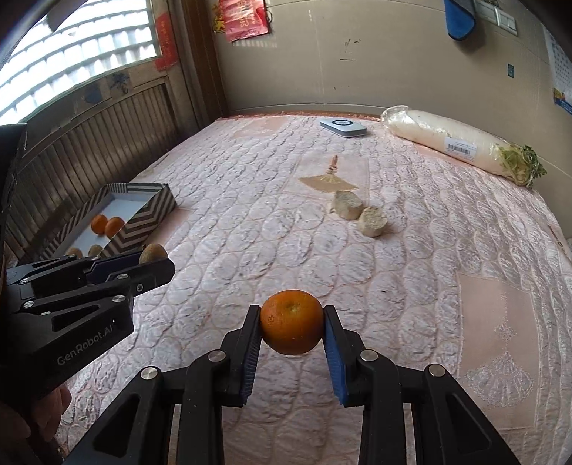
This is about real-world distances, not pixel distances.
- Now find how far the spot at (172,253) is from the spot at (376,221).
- roughly 207 millimeters
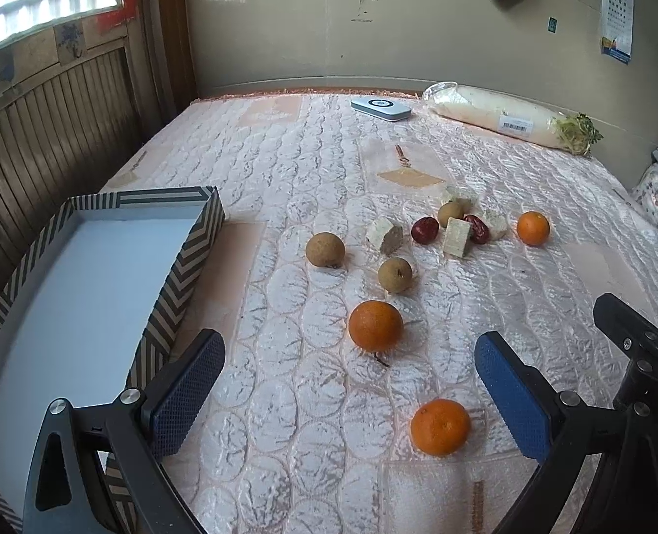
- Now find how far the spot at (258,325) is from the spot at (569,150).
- roughly 558 millimeters
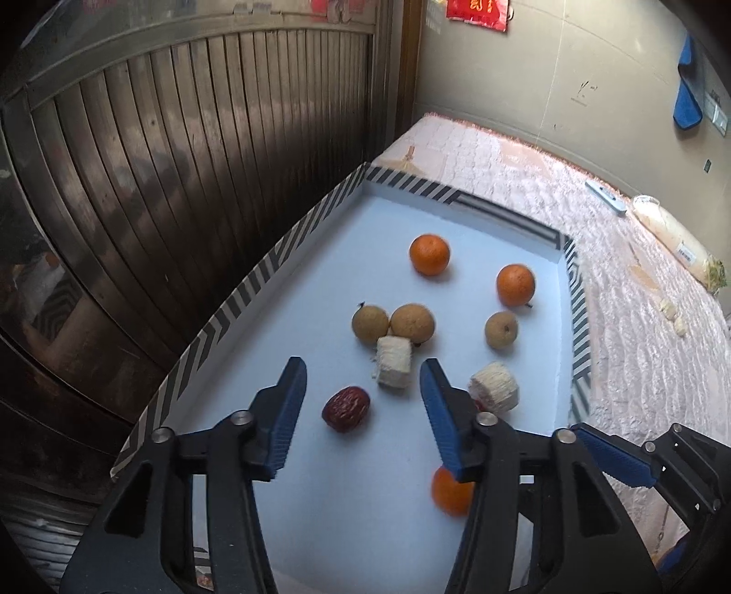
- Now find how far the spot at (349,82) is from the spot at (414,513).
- roughly 601 millimeters
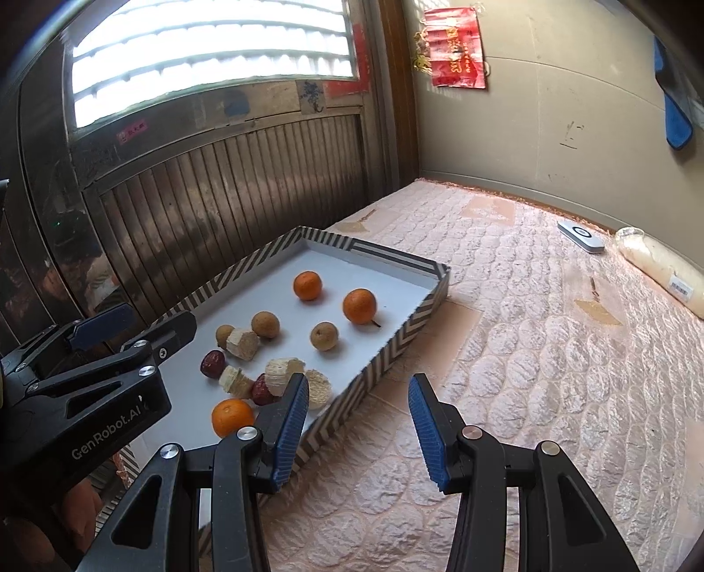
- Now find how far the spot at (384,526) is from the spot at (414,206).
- roughly 498 millimeters
